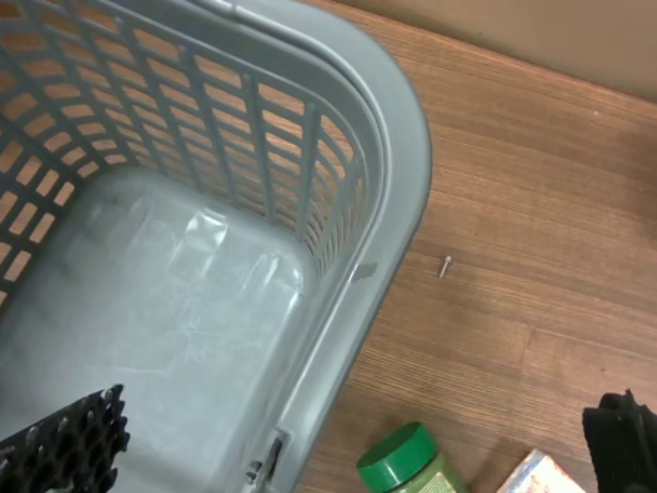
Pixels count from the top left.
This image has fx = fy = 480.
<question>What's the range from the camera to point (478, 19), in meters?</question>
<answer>Approximately 0.490 meters.</answer>
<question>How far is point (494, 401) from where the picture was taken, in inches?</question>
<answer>Approximately 17.0 inches.</answer>
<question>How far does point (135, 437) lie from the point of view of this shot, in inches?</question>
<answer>Approximately 15.7 inches.</answer>
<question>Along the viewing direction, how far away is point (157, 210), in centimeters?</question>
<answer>Approximately 44.1 centimeters.</answer>
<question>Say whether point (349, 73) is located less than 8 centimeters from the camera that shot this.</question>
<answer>No.</answer>
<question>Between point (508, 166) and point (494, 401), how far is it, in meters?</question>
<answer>Approximately 0.234 meters.</answer>
